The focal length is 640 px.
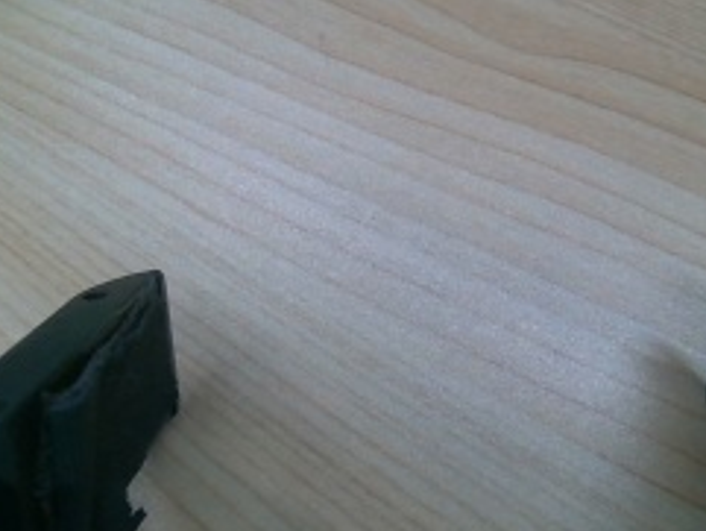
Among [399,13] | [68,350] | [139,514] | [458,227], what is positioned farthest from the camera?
[399,13]

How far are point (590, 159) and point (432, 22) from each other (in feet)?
0.15

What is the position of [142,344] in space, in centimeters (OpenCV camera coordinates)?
(-2.5, 1.0, 7.9)

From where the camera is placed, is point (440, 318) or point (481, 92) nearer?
point (440, 318)

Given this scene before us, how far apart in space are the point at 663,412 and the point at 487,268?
36 mm

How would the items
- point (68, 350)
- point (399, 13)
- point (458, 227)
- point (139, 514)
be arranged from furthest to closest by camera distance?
point (399, 13) > point (458, 227) > point (139, 514) > point (68, 350)

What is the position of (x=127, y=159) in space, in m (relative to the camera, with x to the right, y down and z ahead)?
(-0.043, -0.020, 0.124)

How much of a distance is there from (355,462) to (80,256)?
6.0 cm

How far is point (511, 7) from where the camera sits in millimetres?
139

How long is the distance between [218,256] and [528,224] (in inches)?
2.19

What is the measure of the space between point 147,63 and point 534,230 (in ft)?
0.28

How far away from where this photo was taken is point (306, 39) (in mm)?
137

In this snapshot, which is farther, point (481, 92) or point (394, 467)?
point (481, 92)

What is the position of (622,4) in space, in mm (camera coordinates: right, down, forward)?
(60, -58, 138)

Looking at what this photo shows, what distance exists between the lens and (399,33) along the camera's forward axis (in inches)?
5.36

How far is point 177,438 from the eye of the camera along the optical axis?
0.10 meters

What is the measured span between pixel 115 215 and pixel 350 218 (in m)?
0.04

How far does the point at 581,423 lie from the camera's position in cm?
9.7

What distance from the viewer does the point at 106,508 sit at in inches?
2.75

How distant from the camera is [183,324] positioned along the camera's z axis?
0.11 meters

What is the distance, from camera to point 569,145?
0.12 meters

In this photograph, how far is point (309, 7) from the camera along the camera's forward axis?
141 millimetres

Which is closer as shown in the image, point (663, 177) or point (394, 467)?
point (394, 467)
